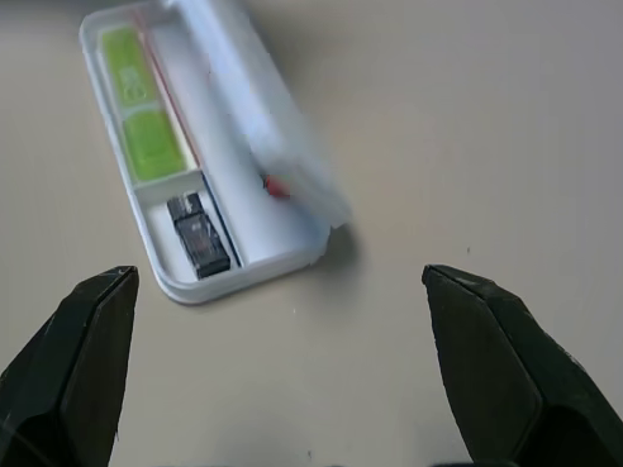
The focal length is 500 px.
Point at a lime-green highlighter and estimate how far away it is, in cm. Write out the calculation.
Pixel: (155, 157)
Edges: (120, 110), (159, 96)
Apparent size = sqrt((159 - 120)**2 + (110 - 96)**2) = 41 px
Physical size ~ 2.4 cm
Distance = focal length * physical size / apparent size = 500 * 2.4 / 41 = 29.3 cm
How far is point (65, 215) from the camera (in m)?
0.265
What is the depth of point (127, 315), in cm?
11.9
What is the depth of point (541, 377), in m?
0.078
